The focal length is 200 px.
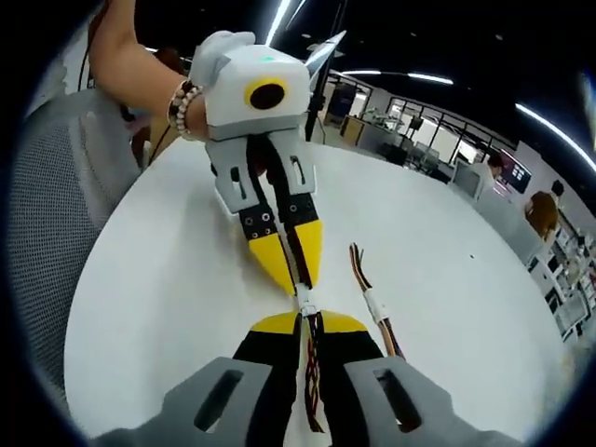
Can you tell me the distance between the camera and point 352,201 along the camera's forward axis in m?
0.316

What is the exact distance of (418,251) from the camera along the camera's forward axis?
252 millimetres

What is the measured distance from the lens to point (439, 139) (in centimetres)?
451.5

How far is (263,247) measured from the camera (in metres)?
0.130

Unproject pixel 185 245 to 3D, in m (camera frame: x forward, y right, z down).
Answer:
(0.159, -0.111, 0.018)

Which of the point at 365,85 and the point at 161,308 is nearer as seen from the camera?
the point at 161,308

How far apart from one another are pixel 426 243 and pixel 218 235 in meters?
0.300

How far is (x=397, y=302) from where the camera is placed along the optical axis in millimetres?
170

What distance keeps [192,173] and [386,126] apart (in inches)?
224.24

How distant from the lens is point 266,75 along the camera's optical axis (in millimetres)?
89

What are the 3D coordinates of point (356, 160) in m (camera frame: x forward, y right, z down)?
(0.550, 0.153, -0.196)

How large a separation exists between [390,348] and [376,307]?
0.040m

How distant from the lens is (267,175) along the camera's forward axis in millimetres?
168

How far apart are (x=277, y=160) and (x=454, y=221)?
0.518m

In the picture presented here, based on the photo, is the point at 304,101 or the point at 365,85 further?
the point at 365,85

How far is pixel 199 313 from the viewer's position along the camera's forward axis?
0.116 m

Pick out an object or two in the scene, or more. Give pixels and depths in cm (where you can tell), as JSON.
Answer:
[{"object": "beaded bracelet", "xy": [180, 105]}, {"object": "white connector", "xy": [305, 302], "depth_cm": 13.5}]

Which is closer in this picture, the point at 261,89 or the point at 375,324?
the point at 261,89
